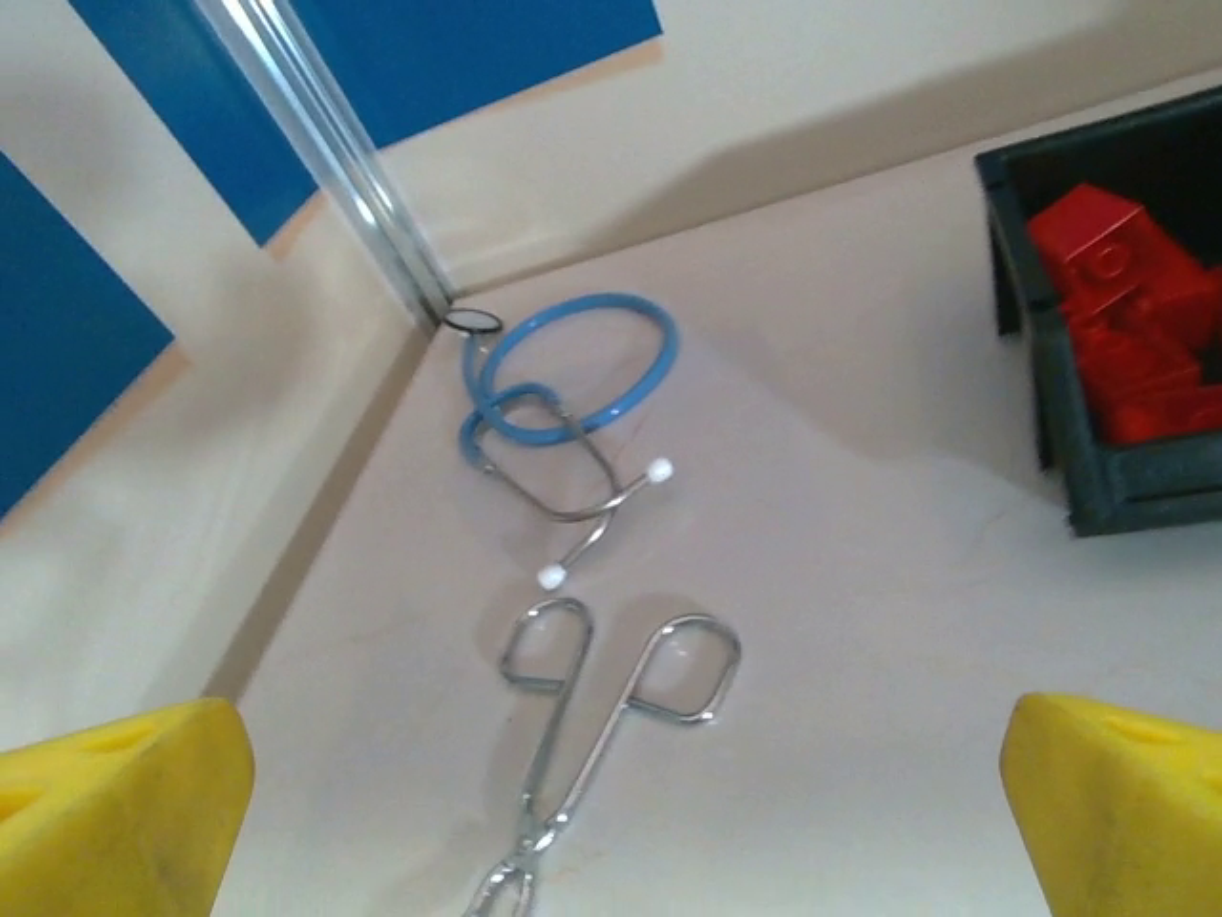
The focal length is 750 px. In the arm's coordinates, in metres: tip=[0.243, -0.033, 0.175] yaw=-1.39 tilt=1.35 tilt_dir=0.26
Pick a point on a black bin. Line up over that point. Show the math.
Black bin: pixel (1156, 153)
Spot straight below the gripper: below the image
Gap right in the image ~ 0.206 m
Gap up in the image ~ 0.271 m
Image right, in the arm's axes = (cos(yaw), sin(yaw)) = (cos(-1.39), sin(-1.39)) = (0.180, -0.984)
Image up, in the arm's axes = (-sin(yaw), cos(yaw)) = (0.984, 0.180)
Move = gap right * image right + gap up * image up = 0.206 * (0.180, -0.984) + 0.271 * (0.984, 0.180) = (0.304, -0.154) m
New position = tip + move = (0.243, -0.033) + (0.304, -0.154) = (0.547, -0.187) m
Distance to move = sqrt(0.304**2 + (-0.154)**2) = 0.341 m
Lined up before the move (within 0.02 m)? 0.341 >= 0.02, so no
